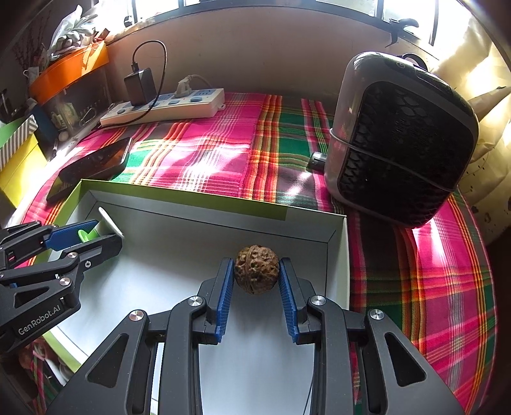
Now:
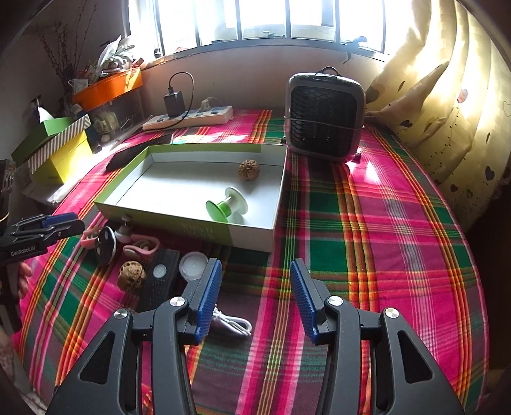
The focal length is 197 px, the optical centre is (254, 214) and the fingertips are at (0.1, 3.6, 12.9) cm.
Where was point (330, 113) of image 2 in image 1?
[424, 152]
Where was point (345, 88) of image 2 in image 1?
[458, 113]
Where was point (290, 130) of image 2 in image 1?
[342, 165]
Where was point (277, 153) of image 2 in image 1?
[318, 224]
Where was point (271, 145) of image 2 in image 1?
[307, 210]
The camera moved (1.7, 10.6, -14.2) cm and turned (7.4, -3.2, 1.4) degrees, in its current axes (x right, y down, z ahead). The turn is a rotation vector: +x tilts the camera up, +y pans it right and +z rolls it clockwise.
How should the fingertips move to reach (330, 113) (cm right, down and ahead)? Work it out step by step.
Match in image 1: (424, 152)
Lens distortion: too large to triangulate
Depth ≈ 22.8 cm
Right of the camera ≈ 10.4 cm
Down from the camera ≈ -13.7 cm
Offset = (right, down, depth) - fingertips = (10.4, -13.7, 22.8) - (0.1, 3.6, 12.9) = (10.3, -17.3, 9.9) cm
Between the fingers? no
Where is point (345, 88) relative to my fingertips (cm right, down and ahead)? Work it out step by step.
Match in image 1: (458, 113)
Lens distortion: too large to triangulate
Depth ≈ 19.9 cm
Right of the camera ≈ 11.9 cm
Down from the camera ≈ -16.4 cm
Offset = (right, down, depth) - fingertips = (11.9, -16.4, 19.9) - (0.1, 3.6, 12.9) = (11.8, -20.0, 7.0) cm
Between the fingers? no
